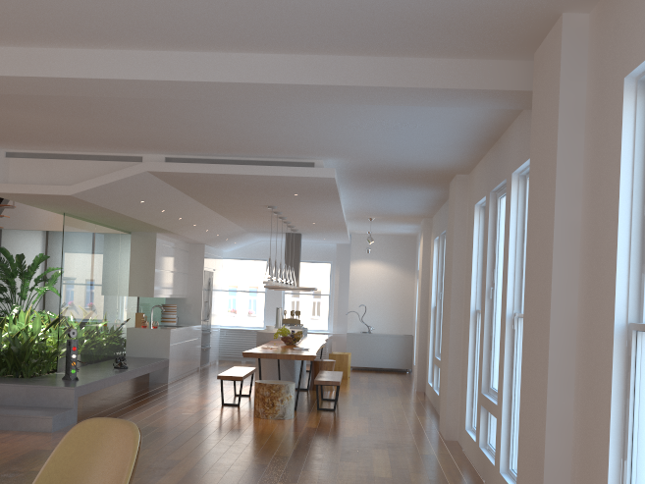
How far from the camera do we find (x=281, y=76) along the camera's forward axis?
16.8 ft

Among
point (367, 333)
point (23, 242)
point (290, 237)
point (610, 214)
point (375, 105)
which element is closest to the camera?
point (610, 214)

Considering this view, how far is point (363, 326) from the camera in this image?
17476 millimetres

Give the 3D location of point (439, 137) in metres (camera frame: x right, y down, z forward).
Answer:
(0.93, -0.83, 7.02)

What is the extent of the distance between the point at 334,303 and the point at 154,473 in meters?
11.6

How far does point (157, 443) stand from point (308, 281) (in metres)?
10.6

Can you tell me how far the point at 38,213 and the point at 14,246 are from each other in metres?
0.69

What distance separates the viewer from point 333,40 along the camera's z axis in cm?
484

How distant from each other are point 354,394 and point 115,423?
8643 mm

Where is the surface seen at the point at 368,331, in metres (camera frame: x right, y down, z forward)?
(0.92, 1.78, 17.28)

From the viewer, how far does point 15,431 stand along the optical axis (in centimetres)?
810

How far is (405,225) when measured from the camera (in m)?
15.1

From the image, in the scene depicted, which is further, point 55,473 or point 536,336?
point 536,336

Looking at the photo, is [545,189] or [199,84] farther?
[199,84]

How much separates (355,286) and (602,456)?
1396cm

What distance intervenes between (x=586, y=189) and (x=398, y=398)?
342 inches

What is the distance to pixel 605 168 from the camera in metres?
3.80

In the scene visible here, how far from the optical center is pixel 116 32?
4.85 meters

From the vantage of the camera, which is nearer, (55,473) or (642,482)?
(642,482)

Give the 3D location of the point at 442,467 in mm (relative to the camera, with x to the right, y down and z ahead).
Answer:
(1011, 1906, 7277)

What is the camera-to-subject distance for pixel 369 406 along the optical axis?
36.9 ft

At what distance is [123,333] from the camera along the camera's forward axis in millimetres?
12964

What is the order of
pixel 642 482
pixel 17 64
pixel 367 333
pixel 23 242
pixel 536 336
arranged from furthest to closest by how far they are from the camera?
pixel 367 333 > pixel 23 242 > pixel 17 64 > pixel 536 336 > pixel 642 482
